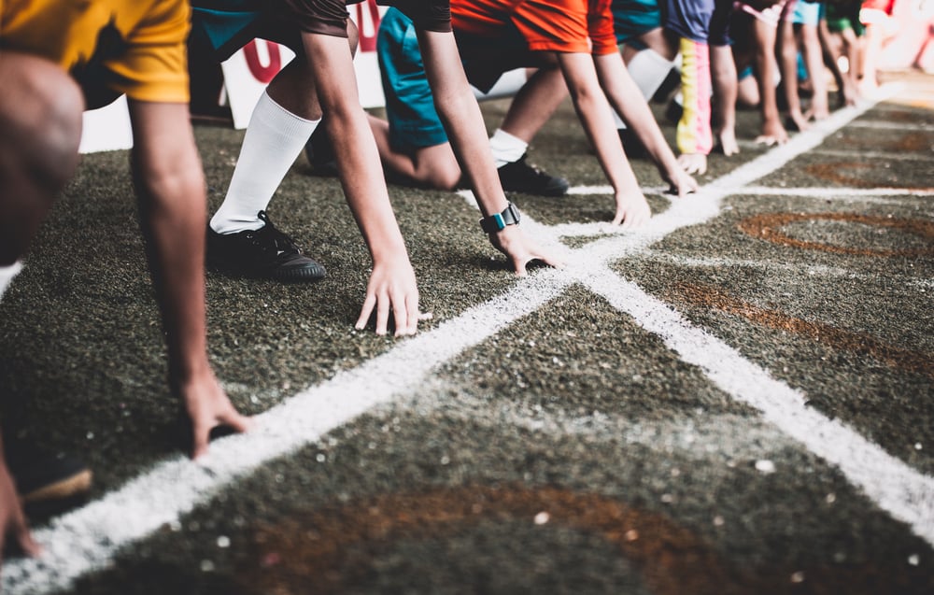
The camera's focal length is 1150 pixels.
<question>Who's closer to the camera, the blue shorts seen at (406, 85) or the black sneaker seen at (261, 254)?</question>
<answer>Closer: the black sneaker</answer>
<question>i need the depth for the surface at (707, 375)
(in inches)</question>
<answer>I'd estimate 70 inches.</answer>
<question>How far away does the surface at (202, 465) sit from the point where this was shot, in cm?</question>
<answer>About 153 centimetres.</answer>
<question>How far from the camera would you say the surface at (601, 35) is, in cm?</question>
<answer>The depth is 275 centimetres.</answer>
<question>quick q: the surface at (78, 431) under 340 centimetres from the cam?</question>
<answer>yep</answer>
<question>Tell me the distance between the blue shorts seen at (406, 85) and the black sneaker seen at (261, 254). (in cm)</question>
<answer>Around 86 centimetres, point to point.</answer>
